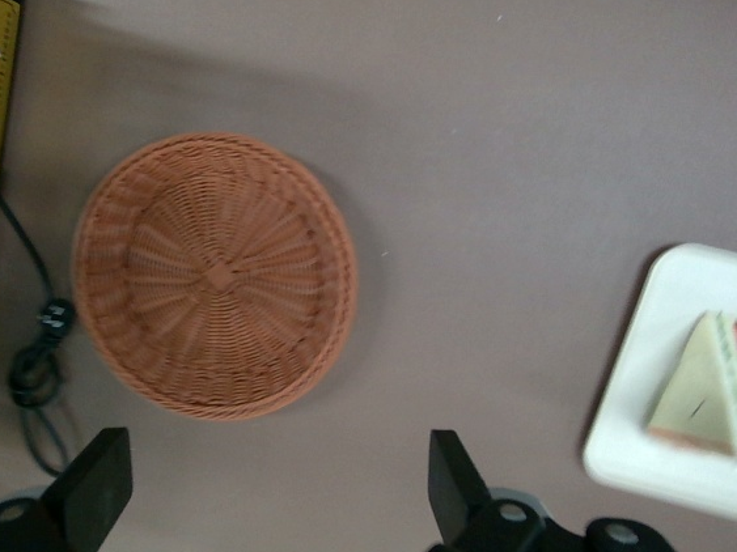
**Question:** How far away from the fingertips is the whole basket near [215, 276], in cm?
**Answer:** 39.8

